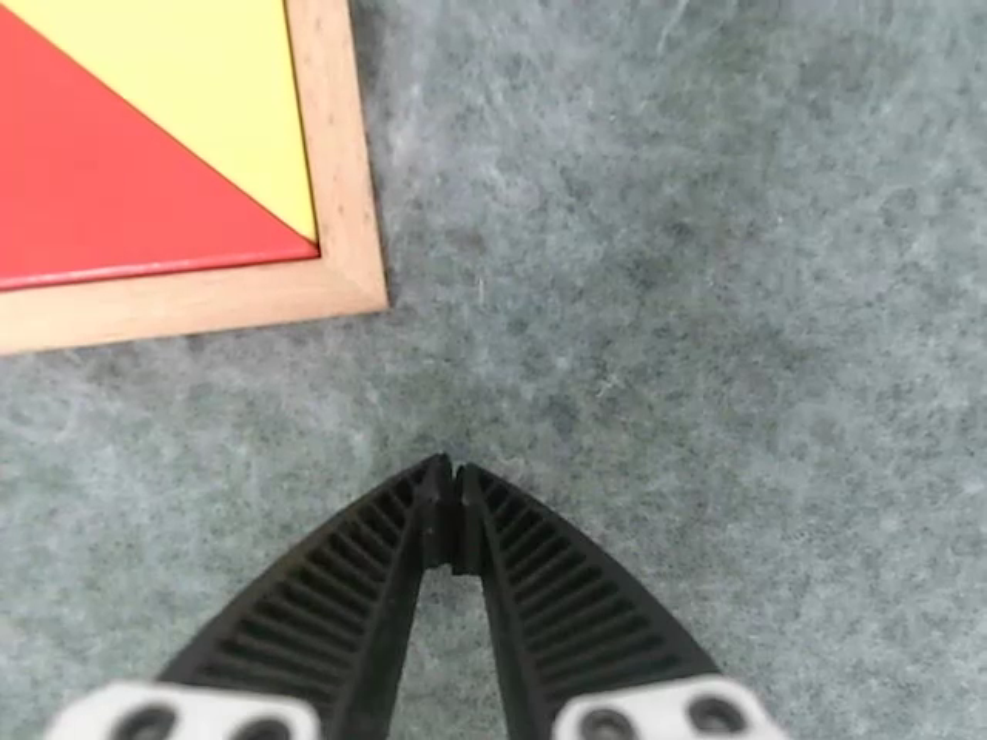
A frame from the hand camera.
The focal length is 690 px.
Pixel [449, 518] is 1.5 cm above the tabletop.
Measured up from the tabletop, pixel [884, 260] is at 0.0 cm.
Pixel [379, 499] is 1.8 cm above the tabletop.
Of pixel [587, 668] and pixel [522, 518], pixel [587, 668] is higher.
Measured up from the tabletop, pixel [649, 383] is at 0.0 cm.
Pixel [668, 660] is 5.4 cm above the tabletop.
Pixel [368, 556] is 3.0 cm above the tabletop.
